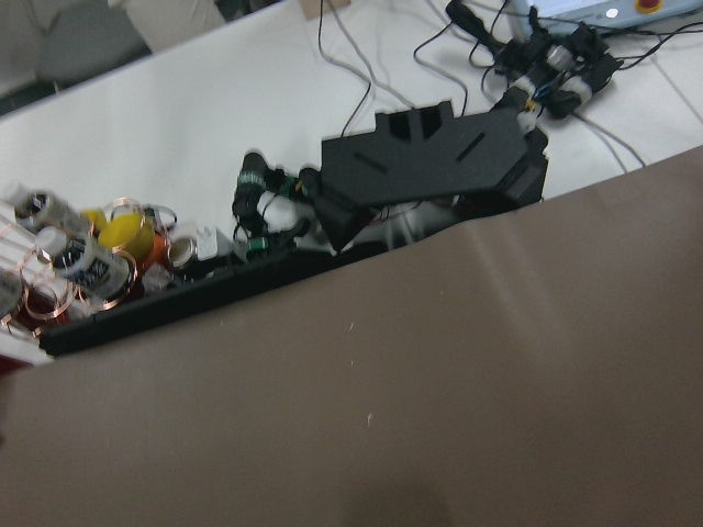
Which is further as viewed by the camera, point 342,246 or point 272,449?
point 342,246

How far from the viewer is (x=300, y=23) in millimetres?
1008

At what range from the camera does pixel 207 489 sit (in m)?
0.55

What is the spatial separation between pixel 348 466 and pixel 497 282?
0.25m

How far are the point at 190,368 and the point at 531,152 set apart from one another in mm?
487

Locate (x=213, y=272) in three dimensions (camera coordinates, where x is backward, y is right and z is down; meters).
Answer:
(-0.706, -0.191, 0.009)

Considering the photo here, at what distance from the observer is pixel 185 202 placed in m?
0.88

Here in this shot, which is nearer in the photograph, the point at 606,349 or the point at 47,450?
the point at 606,349

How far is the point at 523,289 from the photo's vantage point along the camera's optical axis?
1.802ft

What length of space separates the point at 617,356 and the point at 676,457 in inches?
3.86

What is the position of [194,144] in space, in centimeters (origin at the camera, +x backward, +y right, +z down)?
(-93.6, -28.8, -22.4)

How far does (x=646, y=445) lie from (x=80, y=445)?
2.000ft

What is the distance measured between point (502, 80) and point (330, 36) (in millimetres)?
349

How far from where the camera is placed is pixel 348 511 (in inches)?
19.63

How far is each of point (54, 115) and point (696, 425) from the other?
4.020ft

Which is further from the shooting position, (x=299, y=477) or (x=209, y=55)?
(x=209, y=55)

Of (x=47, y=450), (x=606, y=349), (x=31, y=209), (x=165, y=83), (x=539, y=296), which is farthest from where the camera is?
(x=165, y=83)

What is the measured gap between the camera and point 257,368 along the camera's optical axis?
1.950ft

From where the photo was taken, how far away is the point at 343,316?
1.955ft

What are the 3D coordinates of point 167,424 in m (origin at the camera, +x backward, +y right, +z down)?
(-0.592, -0.214, 0.183)

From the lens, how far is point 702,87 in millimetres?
706

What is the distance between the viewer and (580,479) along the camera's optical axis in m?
0.46

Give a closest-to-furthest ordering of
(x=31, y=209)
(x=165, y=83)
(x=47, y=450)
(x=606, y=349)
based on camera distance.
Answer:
(x=606, y=349) → (x=47, y=450) → (x=31, y=209) → (x=165, y=83)
